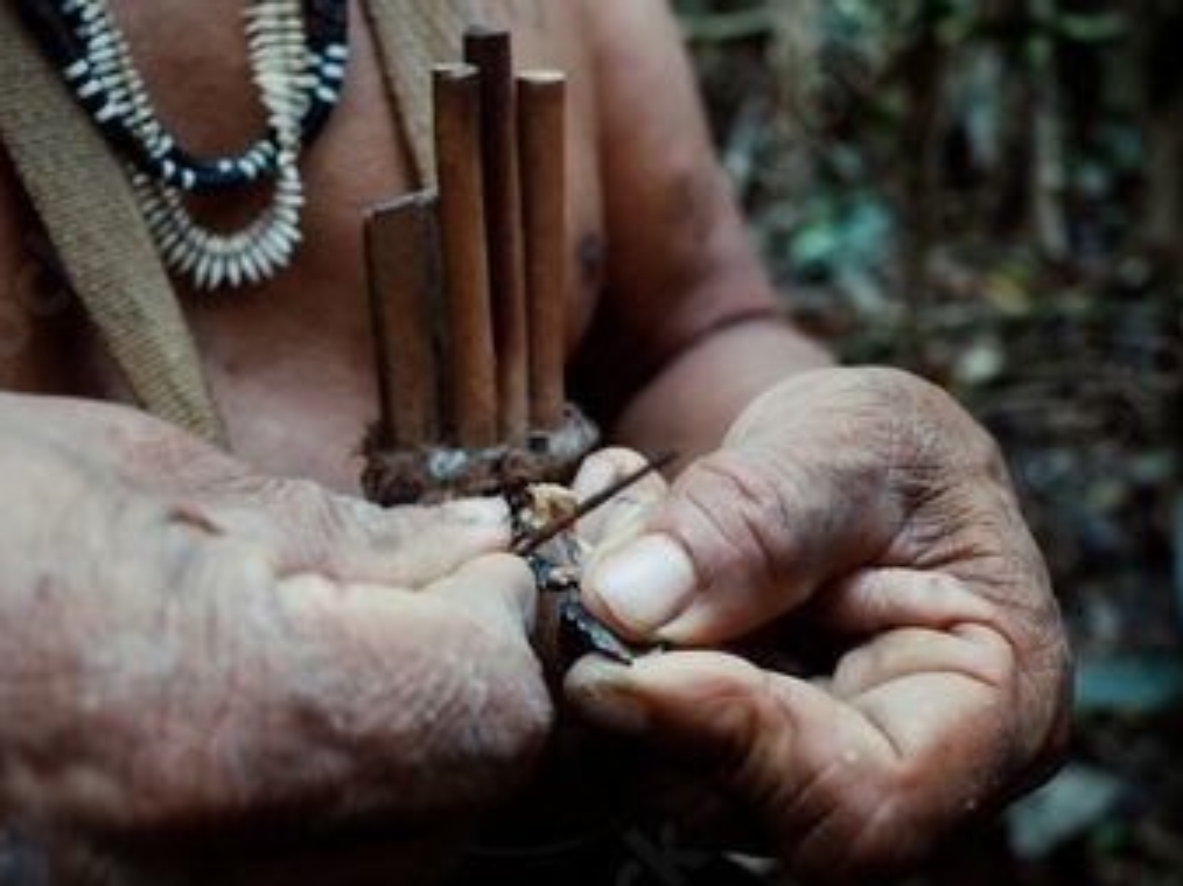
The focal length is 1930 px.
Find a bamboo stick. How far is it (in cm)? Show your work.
Pixel: (502, 222)
Edge pixels: (491, 29), (516, 443)
Size in the image = sqrt((516 - 491)^2 + (443 - 29)^2) = 415 px
Actual size: about 9.0 cm
Distance = focal length * actual size / size in the image = 1930 * 9.0 / 415 = 41.9 cm
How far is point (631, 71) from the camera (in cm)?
51.1
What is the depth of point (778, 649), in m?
0.418
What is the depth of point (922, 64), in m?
0.725
